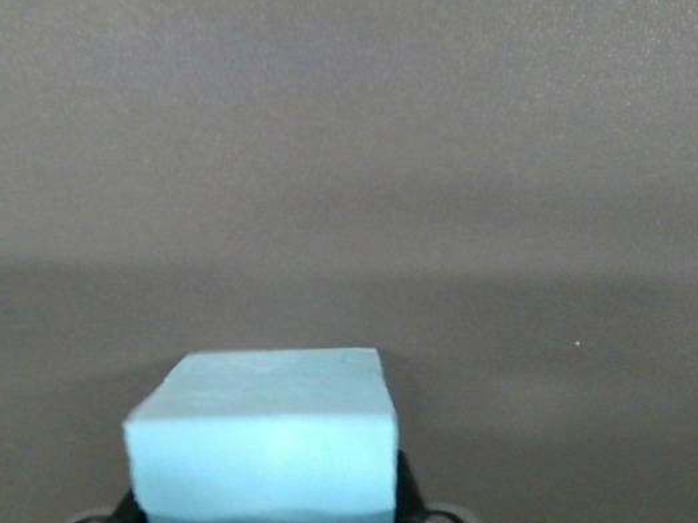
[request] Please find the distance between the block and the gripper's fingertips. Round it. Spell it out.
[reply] two inches
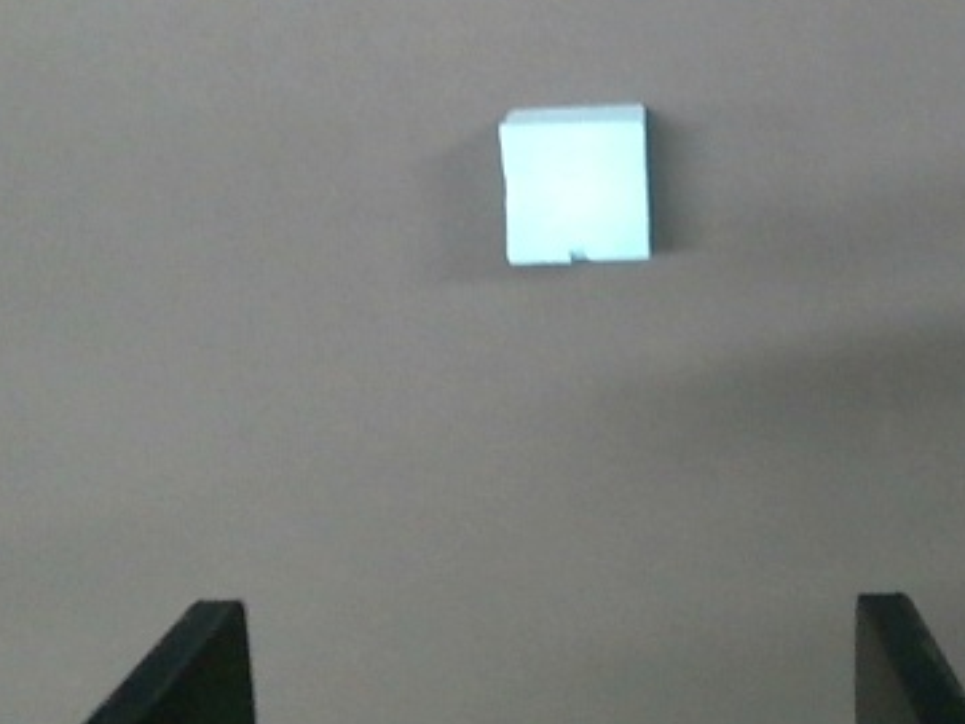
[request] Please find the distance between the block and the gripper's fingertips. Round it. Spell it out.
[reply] eleven inches
